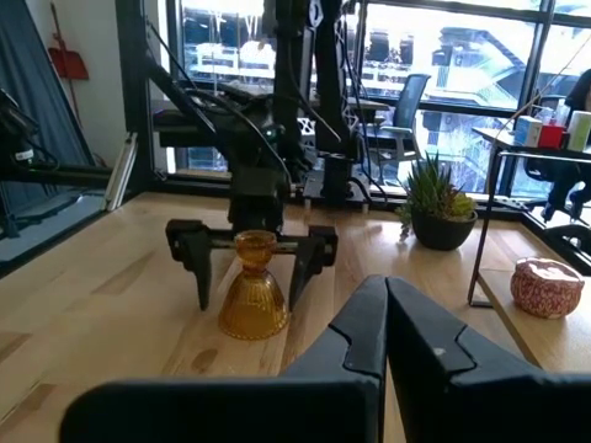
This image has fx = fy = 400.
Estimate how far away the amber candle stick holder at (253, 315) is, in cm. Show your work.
True span: about 10.4 cm
Opposite edges: (254, 230), (254, 339)
Span in the image = 339 - 230 = 109 px
Distance = focal length * true span / span in the image = 400 * 10.4 / 109 = 38.2 cm
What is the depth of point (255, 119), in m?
0.44
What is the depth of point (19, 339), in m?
0.35
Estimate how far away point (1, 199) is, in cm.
246.8
